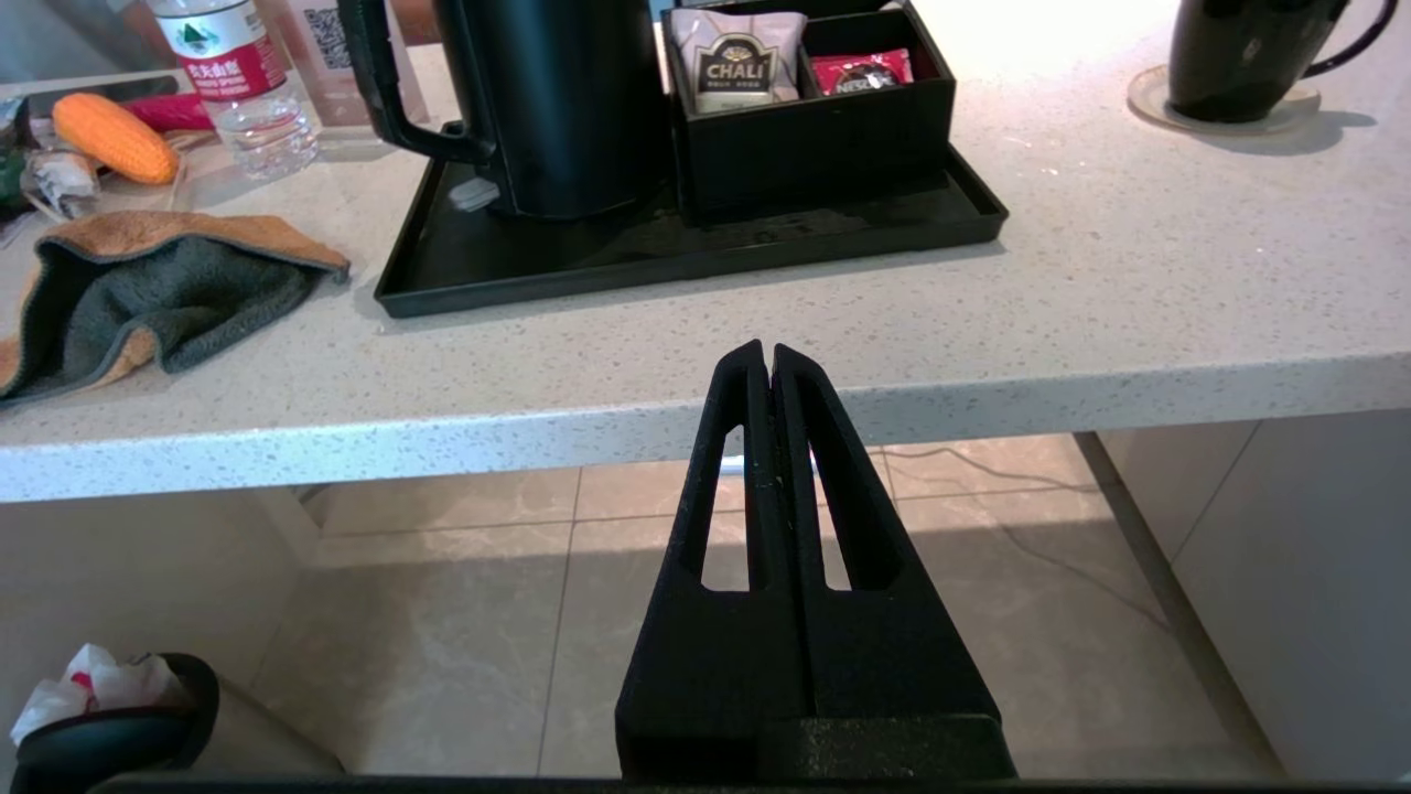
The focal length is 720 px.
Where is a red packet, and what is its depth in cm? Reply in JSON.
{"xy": [850, 73], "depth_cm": 48.3}
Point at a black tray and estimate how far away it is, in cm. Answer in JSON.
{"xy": [472, 260], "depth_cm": 44.7}
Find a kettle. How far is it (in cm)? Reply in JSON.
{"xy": [551, 58], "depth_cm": 40.9}
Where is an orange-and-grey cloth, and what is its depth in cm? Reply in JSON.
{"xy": [159, 285], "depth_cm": 41.6}
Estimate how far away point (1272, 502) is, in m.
0.90
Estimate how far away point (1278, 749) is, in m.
0.94
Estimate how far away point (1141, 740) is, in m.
1.04
